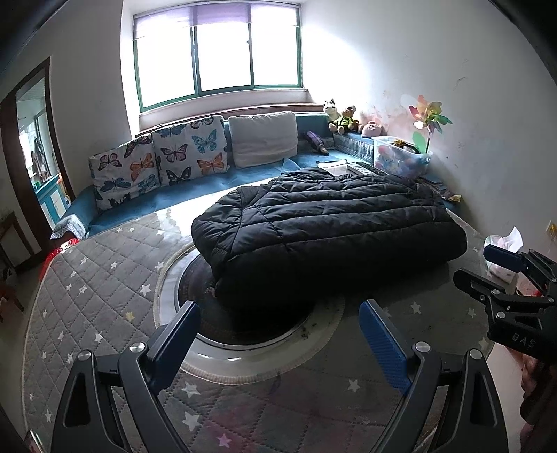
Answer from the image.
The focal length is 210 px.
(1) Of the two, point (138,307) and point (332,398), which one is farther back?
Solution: point (138,307)
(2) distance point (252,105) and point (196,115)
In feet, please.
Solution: ~2.3 ft
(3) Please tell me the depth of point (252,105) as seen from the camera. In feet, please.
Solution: ~7.3 ft
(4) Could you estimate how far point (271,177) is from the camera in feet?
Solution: ~5.2 ft
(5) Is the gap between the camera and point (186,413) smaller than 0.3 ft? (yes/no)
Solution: no
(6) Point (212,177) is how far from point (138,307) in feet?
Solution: ~4.7 ft
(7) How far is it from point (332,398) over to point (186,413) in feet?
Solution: ~0.7 ft
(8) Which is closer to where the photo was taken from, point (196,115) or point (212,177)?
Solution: point (212,177)
